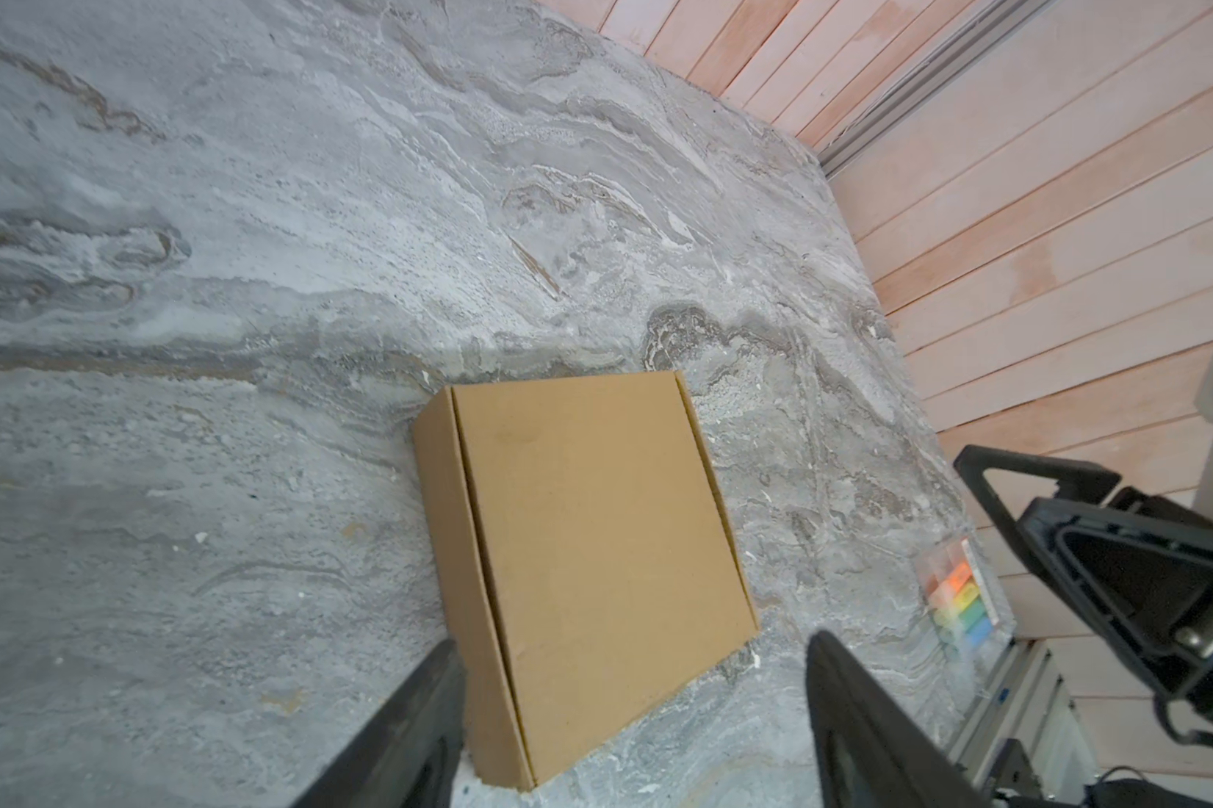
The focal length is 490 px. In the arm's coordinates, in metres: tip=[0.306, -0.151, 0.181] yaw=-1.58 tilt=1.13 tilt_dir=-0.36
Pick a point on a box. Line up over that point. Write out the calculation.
Box: pixel (594, 553)
Where the gripper would land: (402, 679)
Gap right in the image: about 0.056 m
Gap up in the image: about 0.045 m
Image right, in the arm's axes = (cos(yaw), sin(yaw)) = (cos(-1.58), sin(-1.58)) = (-0.009, -1.000)
Image up, in the arm's axes = (-sin(yaw), cos(yaw)) = (1.000, -0.009)
Move = gap right * image right + gap up * image up = 0.056 * (-0.009, -1.000) + 0.045 * (1.000, -0.009) = (0.044, -0.056) m
Goal = tip + move = (0.306, -0.151) + (0.044, -0.056) = (0.350, -0.207) m
Distance to move = sqrt(0.044^2 + (-0.056)^2) = 0.071 m
Already lined up (within 0.02 m)? 0.071 >= 0.02, so no
